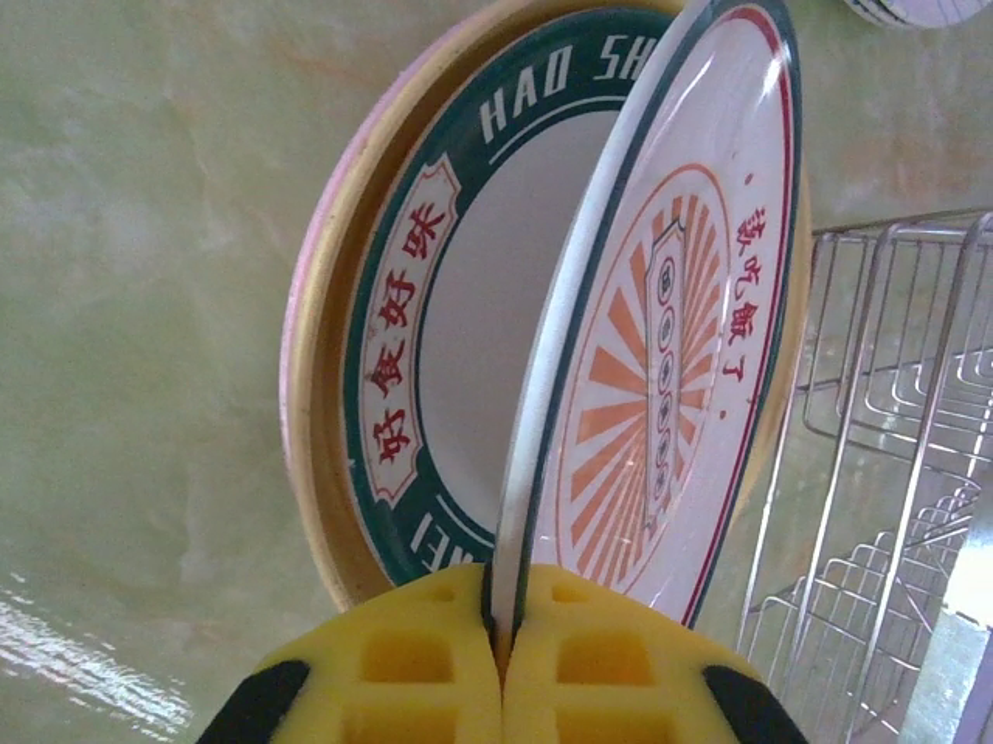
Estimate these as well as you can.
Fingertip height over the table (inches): 3
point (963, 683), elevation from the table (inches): 4
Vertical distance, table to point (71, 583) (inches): 0
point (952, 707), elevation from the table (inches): 4
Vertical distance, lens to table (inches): 6
